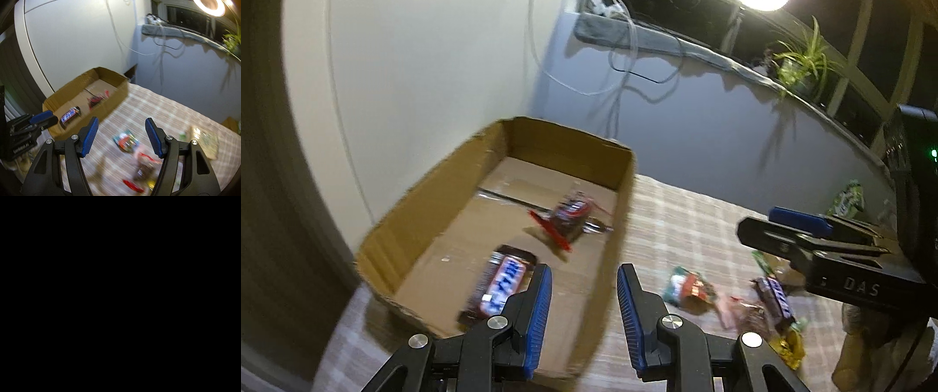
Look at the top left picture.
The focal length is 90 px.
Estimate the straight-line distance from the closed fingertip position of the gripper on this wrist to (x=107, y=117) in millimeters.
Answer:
133

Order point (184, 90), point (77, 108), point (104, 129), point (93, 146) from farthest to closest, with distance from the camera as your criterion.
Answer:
point (184, 90) → point (77, 108) → point (104, 129) → point (93, 146)

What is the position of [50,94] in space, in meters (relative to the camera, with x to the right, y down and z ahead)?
(-0.269, -0.001, 0.283)

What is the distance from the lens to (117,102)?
0.875 feet

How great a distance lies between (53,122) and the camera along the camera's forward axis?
0.429ft

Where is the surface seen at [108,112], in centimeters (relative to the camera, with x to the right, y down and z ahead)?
(-3.5, 4.8, 25.7)

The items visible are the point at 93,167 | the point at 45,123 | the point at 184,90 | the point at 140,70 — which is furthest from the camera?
the point at 140,70

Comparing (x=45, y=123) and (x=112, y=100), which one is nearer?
(x=45, y=123)

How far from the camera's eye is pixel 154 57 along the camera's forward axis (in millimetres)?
600

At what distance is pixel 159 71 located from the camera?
2.128ft

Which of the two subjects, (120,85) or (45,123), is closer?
(45,123)

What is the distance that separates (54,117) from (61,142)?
0.094 m

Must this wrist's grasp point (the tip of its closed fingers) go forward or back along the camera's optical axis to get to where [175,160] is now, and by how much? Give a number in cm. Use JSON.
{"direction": "back", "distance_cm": 8.5}

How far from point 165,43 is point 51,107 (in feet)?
2.270

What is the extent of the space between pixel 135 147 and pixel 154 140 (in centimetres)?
13.1

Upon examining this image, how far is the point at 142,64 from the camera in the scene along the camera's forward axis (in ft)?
2.338

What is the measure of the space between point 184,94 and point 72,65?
74.6 cm

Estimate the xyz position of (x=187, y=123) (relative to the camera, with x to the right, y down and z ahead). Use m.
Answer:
(0.188, 0.080, 0.201)

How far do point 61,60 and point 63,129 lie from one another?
0.244 meters

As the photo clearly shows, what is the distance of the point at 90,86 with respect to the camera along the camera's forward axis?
1.149 feet

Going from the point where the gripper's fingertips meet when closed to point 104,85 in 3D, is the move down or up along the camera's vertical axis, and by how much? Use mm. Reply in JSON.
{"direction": "up", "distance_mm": 76}

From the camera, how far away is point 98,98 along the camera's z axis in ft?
0.847

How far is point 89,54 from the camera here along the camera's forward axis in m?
0.367

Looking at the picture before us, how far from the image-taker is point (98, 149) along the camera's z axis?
7.41 inches

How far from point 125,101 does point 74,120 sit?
0.170 m

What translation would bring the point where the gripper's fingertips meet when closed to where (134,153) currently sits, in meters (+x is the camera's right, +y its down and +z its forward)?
(0.030, 0.094, 0.047)
